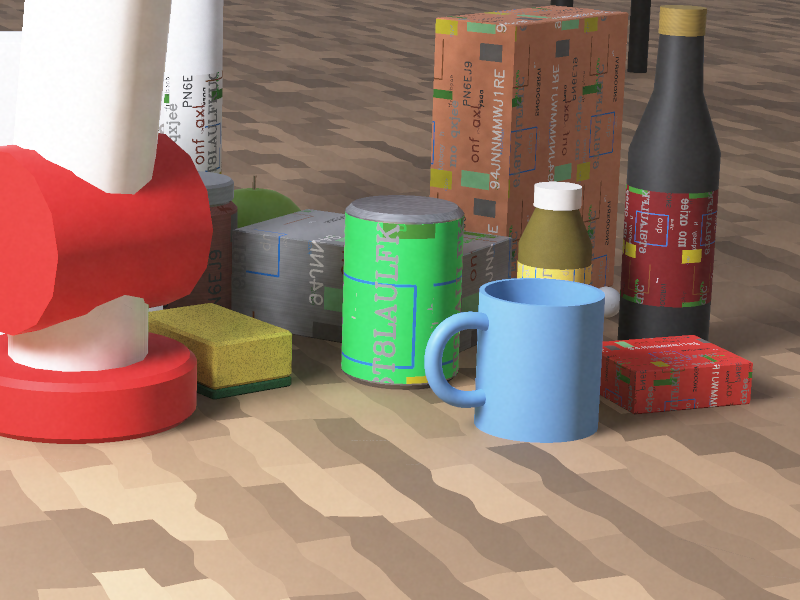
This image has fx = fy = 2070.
<question>What's the distance to the mug located at (x=529, y=359) from the camera position?</question>
<answer>1.17m</answer>
<question>What's the distance to the box located at (x=530, y=118) from the camera position?</question>
<answer>1.45m</answer>
<question>Which is closer: the can located at (x=399, y=287), pixel (x=729, y=151)?</question>
<answer>the can located at (x=399, y=287)</answer>
<question>So how far is the can located at (x=399, y=287) from the mug located at (x=529, y=359)?</question>
<answer>0.12m</answer>
<question>Which one's nearer, pixel (x=358, y=590) or the bottle located at (x=671, y=193)?</question>
<answer>pixel (x=358, y=590)</answer>
<question>When you look at this picture and think about how far things are from the camera, which would you say is nearer, pixel (x=637, y=254) or pixel (x=601, y=209)?</question>
<answer>pixel (x=637, y=254)</answer>
